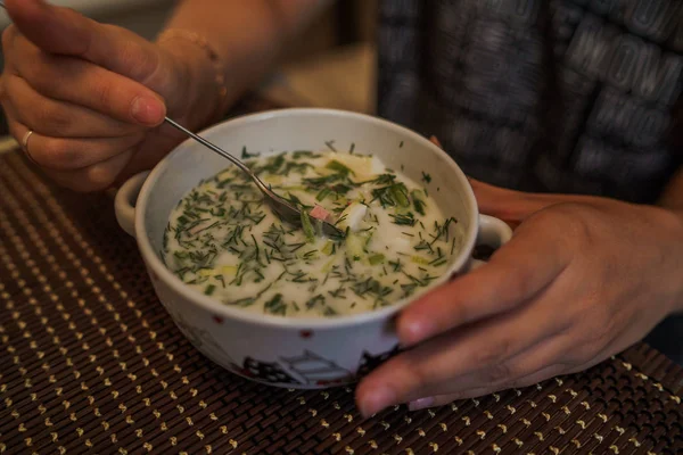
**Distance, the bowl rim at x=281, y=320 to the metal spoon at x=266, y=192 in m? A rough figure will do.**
From the bowl rim at x=281, y=320 to the metal spoon at x=266, y=192 it is 0.11 meters.

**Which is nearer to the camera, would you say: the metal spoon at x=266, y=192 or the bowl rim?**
For the metal spoon at x=266, y=192 versus the bowl rim, closer to the camera is the bowl rim.

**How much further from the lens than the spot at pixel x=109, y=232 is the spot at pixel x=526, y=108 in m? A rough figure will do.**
The difference in camera distance, the spot at pixel x=526, y=108 minus the spot at pixel x=109, y=232, is 0.09 meters.

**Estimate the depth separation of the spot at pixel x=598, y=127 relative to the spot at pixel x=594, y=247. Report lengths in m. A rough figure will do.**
The depth of the spot at pixel x=598, y=127 exceeds that of the spot at pixel x=594, y=247 by 0.13 meters.

